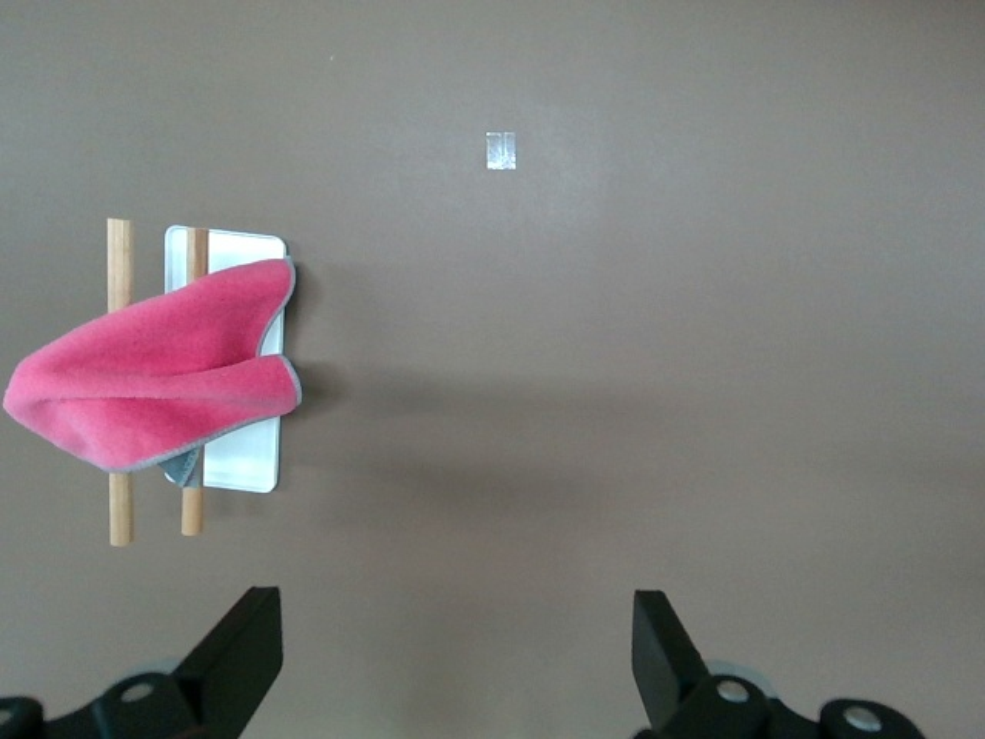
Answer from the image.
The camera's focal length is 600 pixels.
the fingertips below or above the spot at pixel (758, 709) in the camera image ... above
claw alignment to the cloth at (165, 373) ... 22.7 centimeters to the left, 4.1 centimeters up
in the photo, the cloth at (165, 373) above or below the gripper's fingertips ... above
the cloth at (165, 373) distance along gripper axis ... 26.4 centimeters
